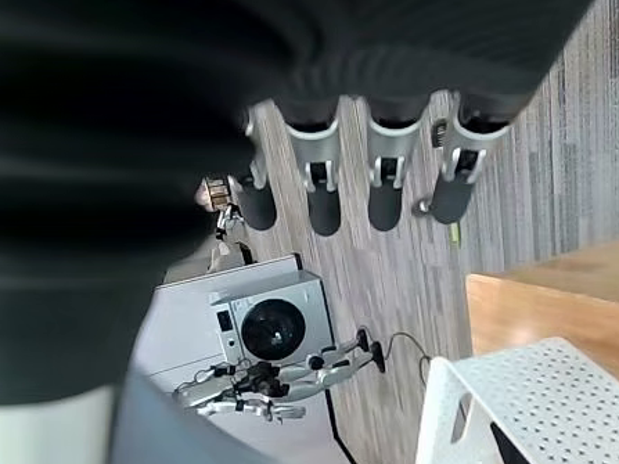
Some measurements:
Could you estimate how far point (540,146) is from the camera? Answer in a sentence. I'd say 84.4 centimetres.
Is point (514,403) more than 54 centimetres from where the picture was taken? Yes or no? no
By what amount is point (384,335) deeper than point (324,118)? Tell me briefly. Around 154.4 centimetres, I think.
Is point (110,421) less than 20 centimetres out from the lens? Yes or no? yes
